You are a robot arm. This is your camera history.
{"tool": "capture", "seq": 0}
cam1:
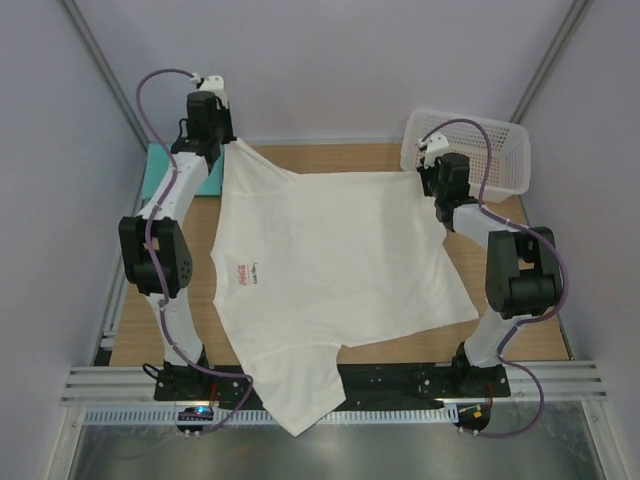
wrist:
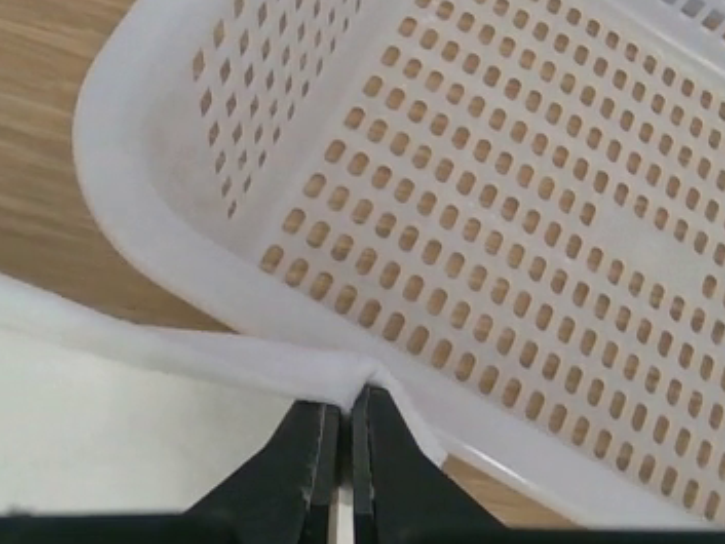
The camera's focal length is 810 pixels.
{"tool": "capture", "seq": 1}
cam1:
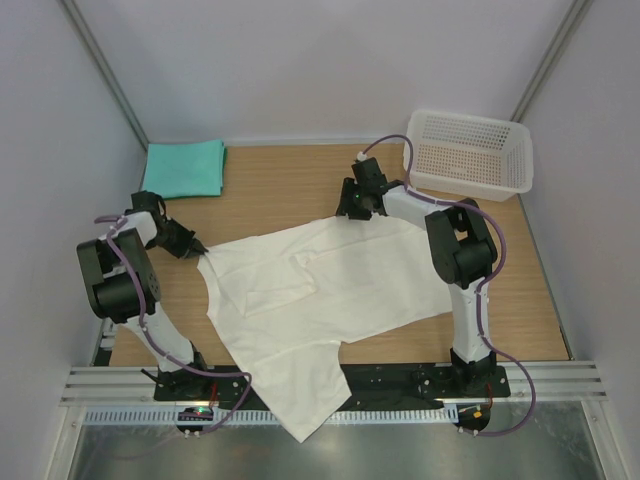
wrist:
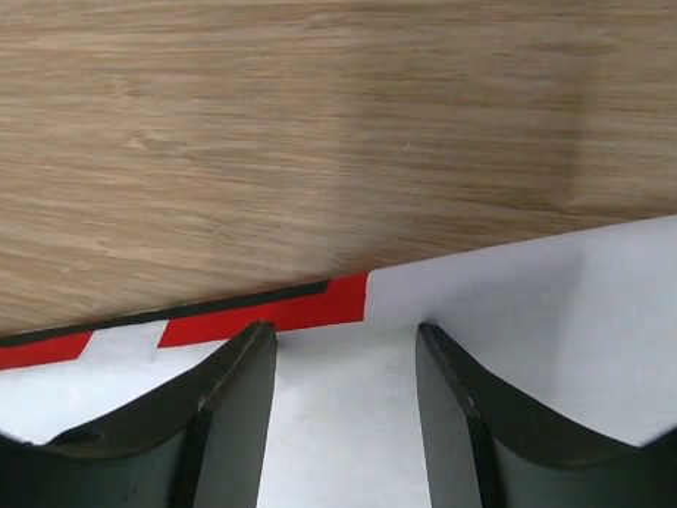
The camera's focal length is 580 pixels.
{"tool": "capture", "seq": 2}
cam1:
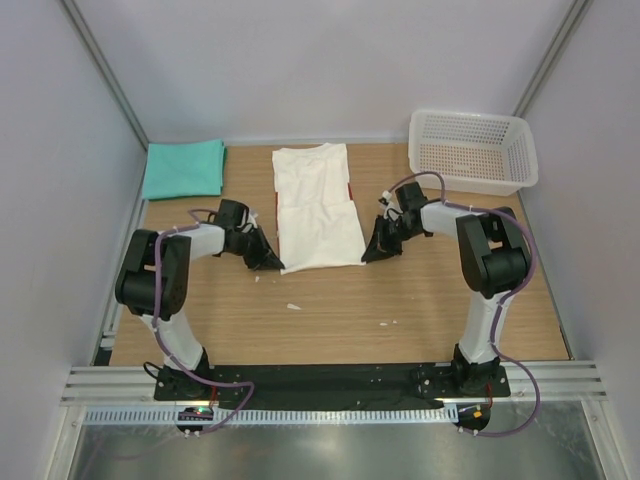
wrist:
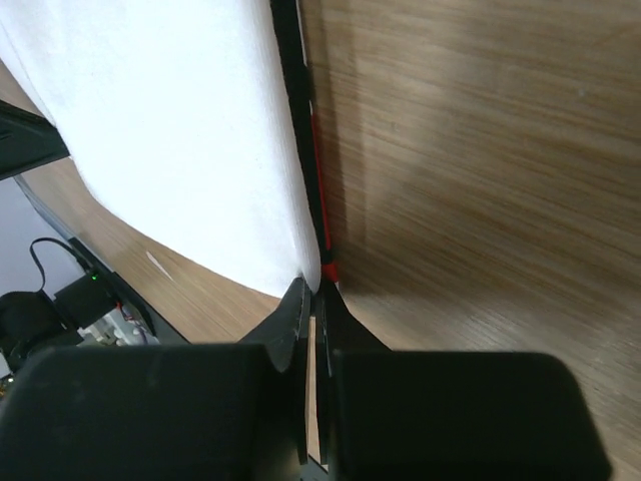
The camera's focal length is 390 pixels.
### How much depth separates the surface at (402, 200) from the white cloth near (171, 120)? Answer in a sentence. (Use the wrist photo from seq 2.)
The offset in depth of the white cloth near (171, 120) relative to the surface at (402, 200) is 4.2 centimetres.

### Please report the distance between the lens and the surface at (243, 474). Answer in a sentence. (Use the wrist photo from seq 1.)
In camera coordinates, the surface at (243, 474) has a depth of 10.7 centimetres.

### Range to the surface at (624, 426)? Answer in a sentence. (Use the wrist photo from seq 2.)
From where the picture was taken, the surface at (624, 426) is about 9.7 centimetres away.

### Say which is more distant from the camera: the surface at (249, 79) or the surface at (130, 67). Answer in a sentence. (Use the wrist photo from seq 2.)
Of the pair the surface at (249, 79) and the surface at (130, 67), the one farther out is the surface at (130, 67).

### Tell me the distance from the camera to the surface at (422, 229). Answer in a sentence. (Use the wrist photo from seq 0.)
Relative to the camera, the surface at (422, 229) sits at a depth of 28.8 centimetres.

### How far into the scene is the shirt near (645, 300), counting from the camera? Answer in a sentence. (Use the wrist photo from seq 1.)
The depth of the shirt near (645, 300) is 12.3 centimetres.

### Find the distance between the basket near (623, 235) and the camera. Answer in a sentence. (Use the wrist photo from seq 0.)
The depth of the basket near (623, 235) is 31.0 centimetres.

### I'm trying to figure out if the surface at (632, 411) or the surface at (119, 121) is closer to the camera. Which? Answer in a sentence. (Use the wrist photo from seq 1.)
Of the surface at (632, 411) and the surface at (119, 121), the lower depth value goes to the surface at (632, 411).

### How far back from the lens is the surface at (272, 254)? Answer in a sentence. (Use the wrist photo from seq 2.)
The depth of the surface at (272, 254) is 14.9 centimetres.

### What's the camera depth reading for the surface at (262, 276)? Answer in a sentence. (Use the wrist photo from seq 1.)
The surface at (262, 276) has a depth from the camera of 16.7 centimetres.

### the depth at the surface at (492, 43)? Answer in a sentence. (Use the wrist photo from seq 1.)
Looking through the camera, the surface at (492, 43) is about 12.5 centimetres away.

